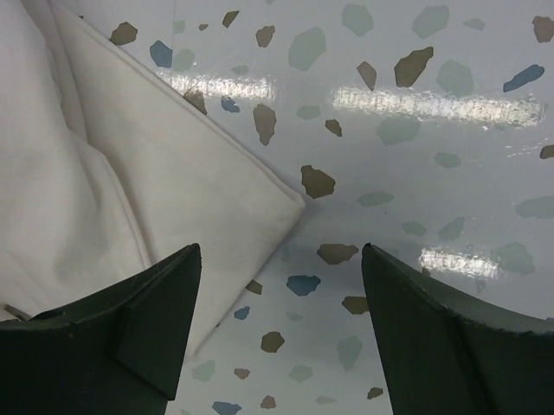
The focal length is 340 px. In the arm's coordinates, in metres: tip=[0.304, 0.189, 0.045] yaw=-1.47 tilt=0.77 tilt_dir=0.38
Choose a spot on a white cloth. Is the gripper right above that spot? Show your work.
White cloth: at (99, 205)
Where the gripper would land: (298, 237)
Error right in the image ≈ -0.109 m
Error up in the image ≈ 0.016 m
Image right, in the arm's axes = (cos(yaw), sin(yaw)) = (cos(-1.47), sin(-1.47)) = (0.101, -0.995)
Image up, in the arm's axes = (-sin(yaw), cos(yaw)) = (0.995, 0.101)
Move = error right · image right + error up · image up = -0.109 · (0.101, -0.995) + 0.016 · (0.995, 0.101) = (0.005, 0.110) m
Goal = tip + move = (0.304, 0.189) + (0.005, 0.110) = (0.309, 0.299) m
Length of the move = √(0.005² + 0.110²) = 0.110 m
Lined up (within 0.02 m)? 0.110 ≥ 0.02, so no
